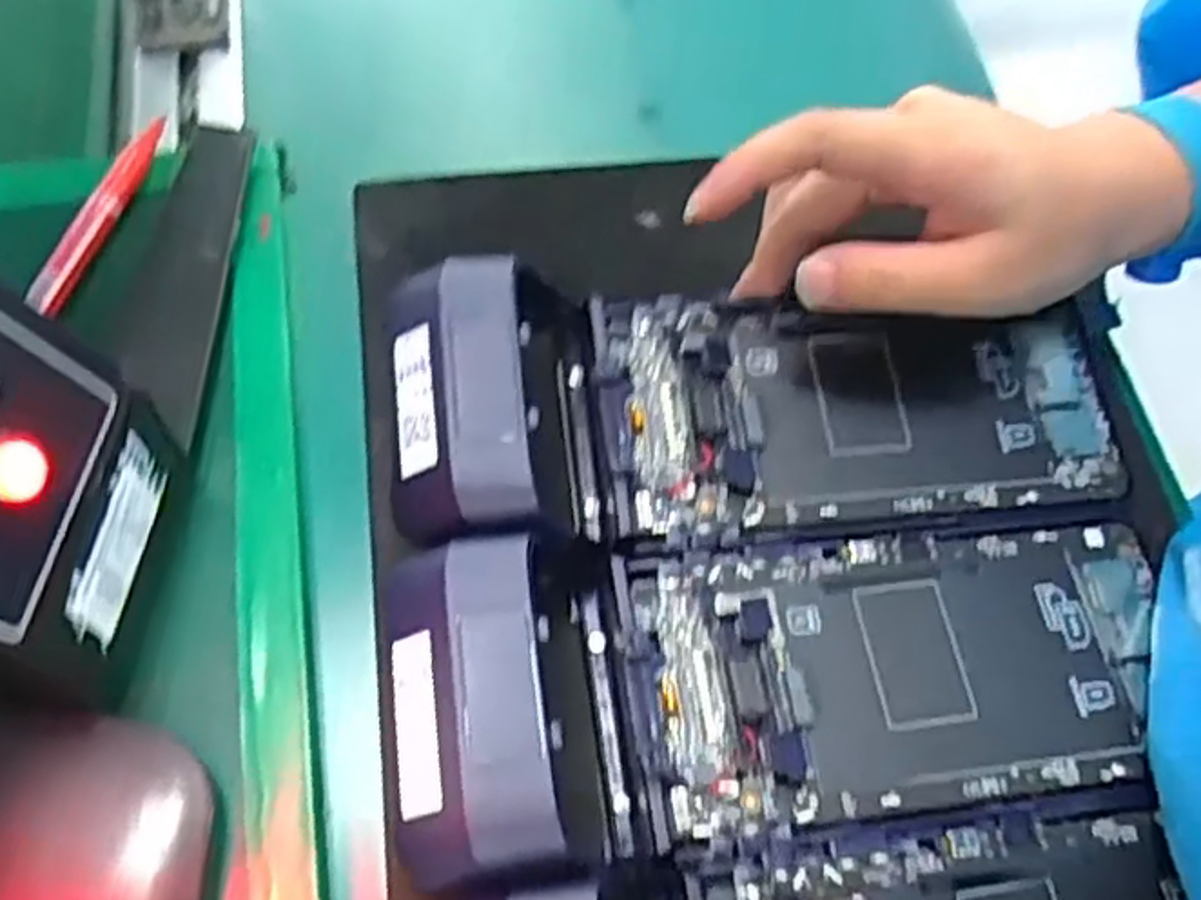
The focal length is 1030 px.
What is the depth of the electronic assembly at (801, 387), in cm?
31.2
